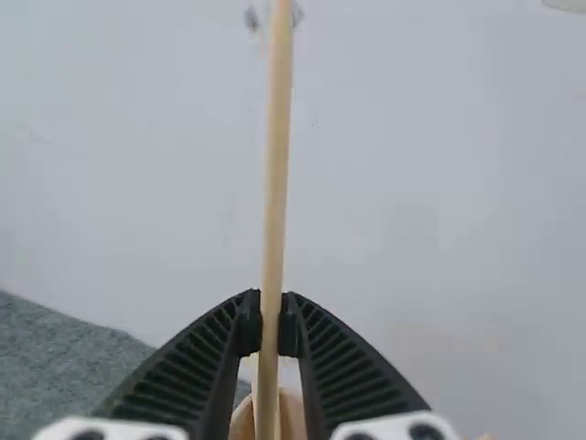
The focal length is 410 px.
- Range to the spot at 230,205?
- Its depth is about 30.5 cm.
- is the camera less than 70 cm away from the spot at 232,229
- Yes
- Tell me how far into the scene the spot at 134,71 sits, measured from the camera.
- The depth is 28.1 cm.
- How far would I have to move to get from the spot at 304,225 to the spot at 134,71 in a straight line?
- They're about 15.6 cm apart.
- Determine whether the spot at 304,225 is located at a distance greater than 50 cm from the camera.
- No
- Estimate the distance between the camera and the spot at 367,242.
- The camera is 28.8 cm from the spot at 367,242.
